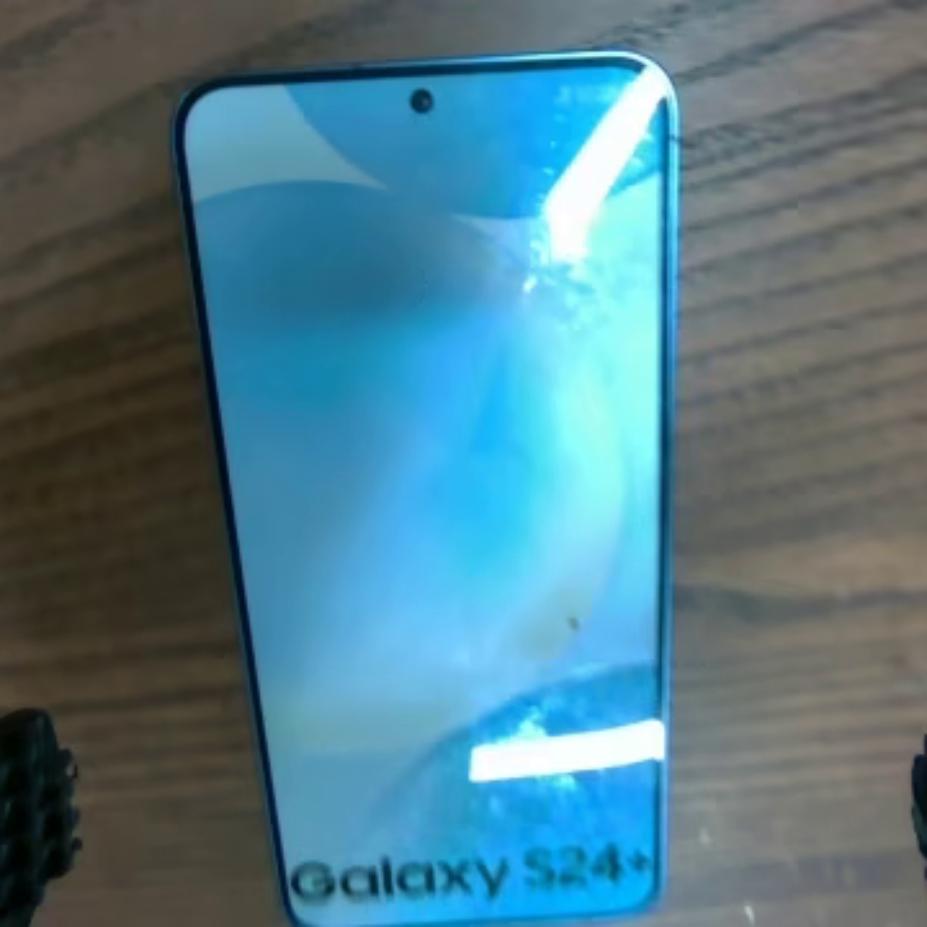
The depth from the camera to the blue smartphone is thirteen centimetres.
